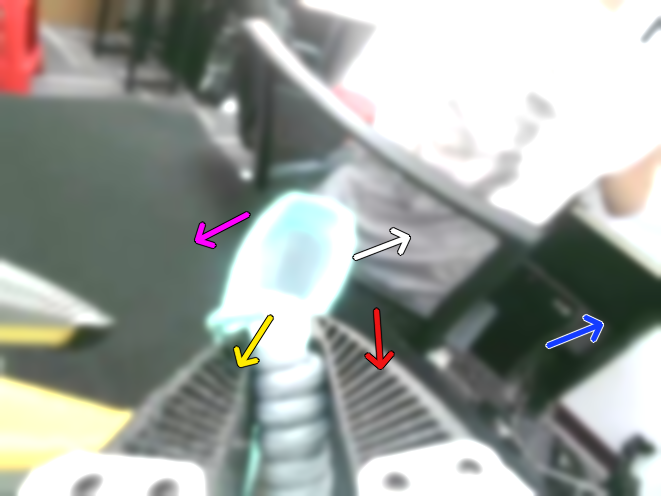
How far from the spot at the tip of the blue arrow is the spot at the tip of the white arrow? roughly 0.887 meters
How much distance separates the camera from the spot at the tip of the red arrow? roughly 0.104 meters
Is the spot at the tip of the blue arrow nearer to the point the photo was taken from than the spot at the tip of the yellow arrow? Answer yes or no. no
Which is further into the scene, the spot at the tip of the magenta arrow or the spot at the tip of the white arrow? the spot at the tip of the white arrow
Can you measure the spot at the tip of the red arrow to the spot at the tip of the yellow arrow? roughly 0.032 meters
